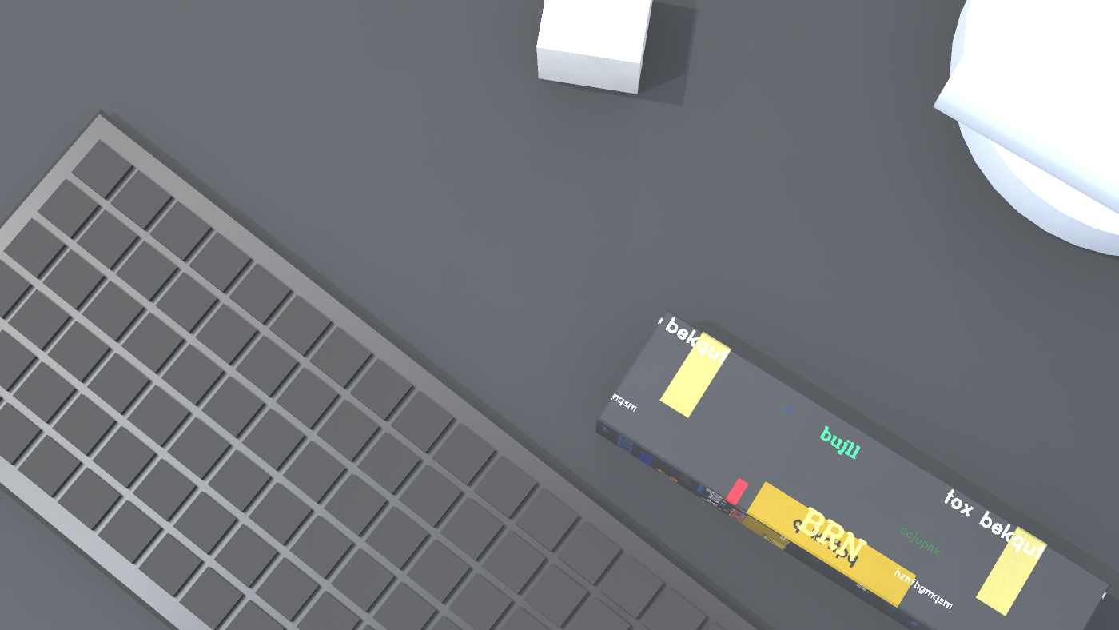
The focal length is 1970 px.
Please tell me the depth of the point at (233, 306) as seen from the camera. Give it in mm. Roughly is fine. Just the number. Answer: 716
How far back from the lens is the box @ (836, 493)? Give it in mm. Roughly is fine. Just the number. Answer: 680
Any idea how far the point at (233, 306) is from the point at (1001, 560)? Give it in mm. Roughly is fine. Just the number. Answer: 287
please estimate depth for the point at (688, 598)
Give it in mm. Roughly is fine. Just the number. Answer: 694
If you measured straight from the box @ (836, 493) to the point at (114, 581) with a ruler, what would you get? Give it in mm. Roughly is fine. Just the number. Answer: 257
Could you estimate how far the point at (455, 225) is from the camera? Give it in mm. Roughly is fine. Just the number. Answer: 736
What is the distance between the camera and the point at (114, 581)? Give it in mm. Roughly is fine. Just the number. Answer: 699
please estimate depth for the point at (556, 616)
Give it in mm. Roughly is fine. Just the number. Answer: 690
